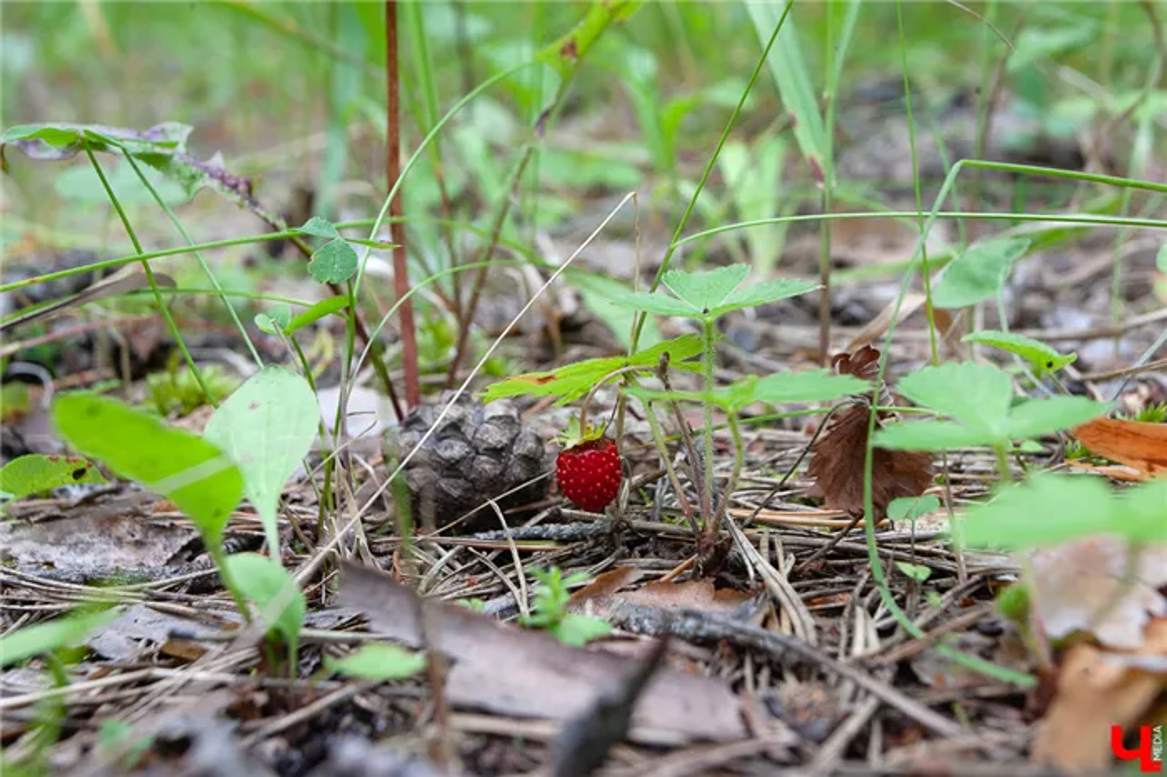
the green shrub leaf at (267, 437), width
2.1 centimeters.
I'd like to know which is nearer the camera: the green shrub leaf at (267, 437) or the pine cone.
The green shrub leaf.
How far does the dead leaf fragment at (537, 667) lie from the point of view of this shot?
20.7 centimeters.
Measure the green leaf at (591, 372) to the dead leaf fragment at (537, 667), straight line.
7.0 centimeters.
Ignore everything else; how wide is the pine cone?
3.1 centimeters.
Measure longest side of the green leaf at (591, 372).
4.7 centimeters.
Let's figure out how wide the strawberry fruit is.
1.4 centimeters.
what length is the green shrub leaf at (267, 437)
3.7 centimeters.
